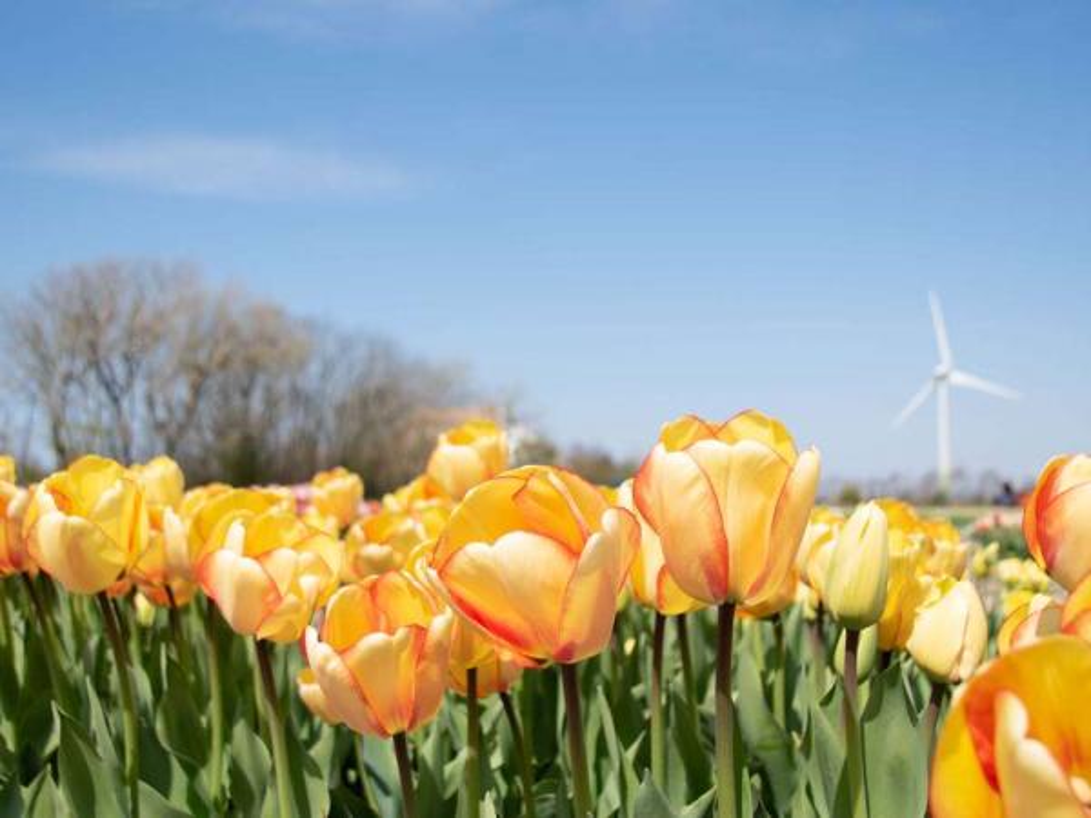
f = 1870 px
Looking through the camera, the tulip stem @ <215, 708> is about 92 centimetres away.
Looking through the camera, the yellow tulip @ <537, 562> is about 64 centimetres away.
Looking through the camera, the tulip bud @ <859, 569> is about 70 centimetres away.
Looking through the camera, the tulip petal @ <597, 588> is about 64 centimetres away.
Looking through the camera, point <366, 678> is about 69 centimetres away.
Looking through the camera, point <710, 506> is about 65 centimetres away.
